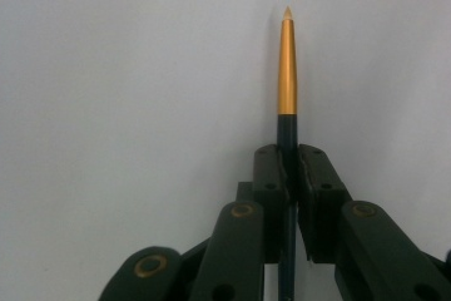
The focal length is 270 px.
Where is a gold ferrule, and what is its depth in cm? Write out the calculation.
Location: (288, 67)
Edge pixels: (287, 19), (287, 113)
Size in pixels = 113 - 19 = 94 px
Real size: about 3.7 cm
Depth = focal length * real size / size in pixels = 270 * 3.7 / 94 = 10.6 cm
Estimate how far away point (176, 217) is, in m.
0.106
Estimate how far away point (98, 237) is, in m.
0.103
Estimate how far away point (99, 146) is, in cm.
10.1
